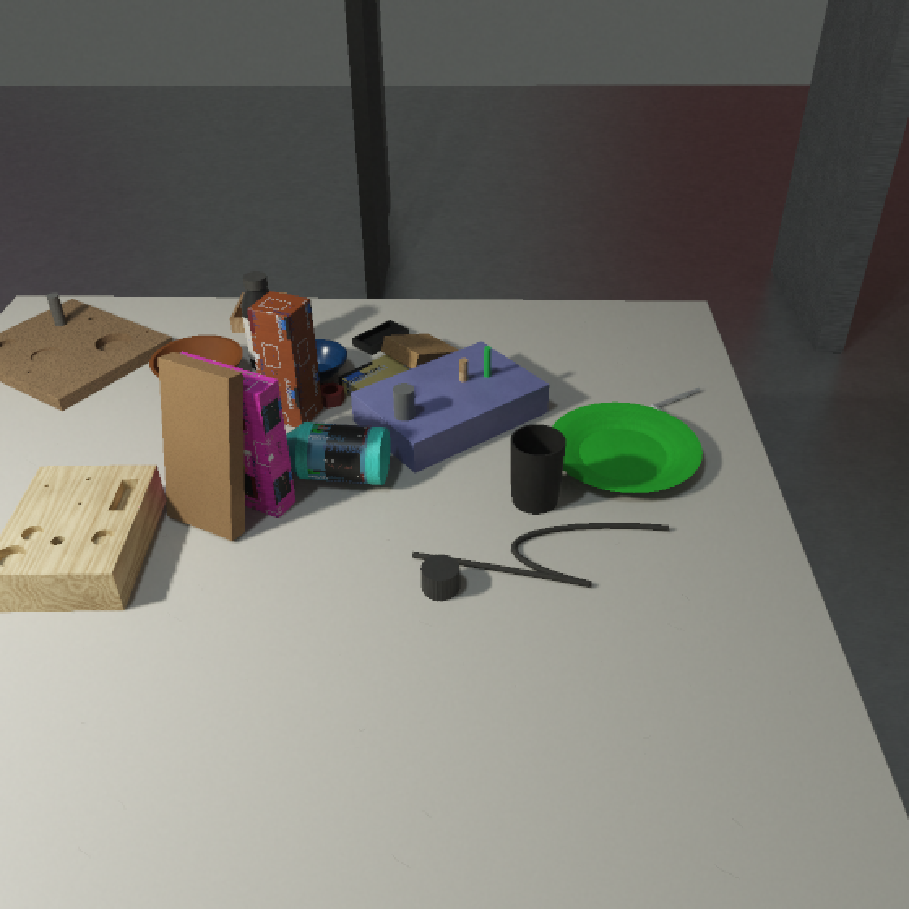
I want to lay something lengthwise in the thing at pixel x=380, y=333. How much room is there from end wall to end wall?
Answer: 0.067 m
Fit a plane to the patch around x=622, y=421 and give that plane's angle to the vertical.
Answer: 70 degrees
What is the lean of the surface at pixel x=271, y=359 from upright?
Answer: 0 degrees
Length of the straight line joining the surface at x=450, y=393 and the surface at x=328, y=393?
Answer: 0.174 m
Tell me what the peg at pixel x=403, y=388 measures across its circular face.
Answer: 0.025 m
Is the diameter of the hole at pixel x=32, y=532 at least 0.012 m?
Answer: yes
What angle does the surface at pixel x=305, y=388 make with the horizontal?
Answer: 89 degrees
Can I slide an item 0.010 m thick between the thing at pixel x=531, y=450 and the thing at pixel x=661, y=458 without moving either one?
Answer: yes
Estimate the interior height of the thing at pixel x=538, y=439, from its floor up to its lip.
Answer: 0.077 m
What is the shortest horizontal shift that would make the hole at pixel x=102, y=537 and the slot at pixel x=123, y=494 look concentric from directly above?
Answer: 0.066 m
